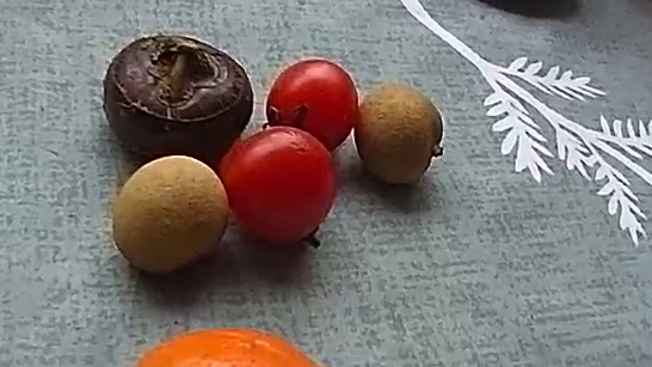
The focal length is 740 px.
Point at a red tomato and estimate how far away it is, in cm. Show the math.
Pixel: (281, 176)
Edge pixels: (264, 129), (301, 240)
Span in the image = sqrt((301 - 264)^2 + (240 - 129)^2) = 117 px
True span ≈ 2.9 cm
Depth = focal length * true span / span in the image = 740 * 2.9 / 117 = 18.3 cm
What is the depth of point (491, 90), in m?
0.252
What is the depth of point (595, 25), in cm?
30.4
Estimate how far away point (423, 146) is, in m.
0.202
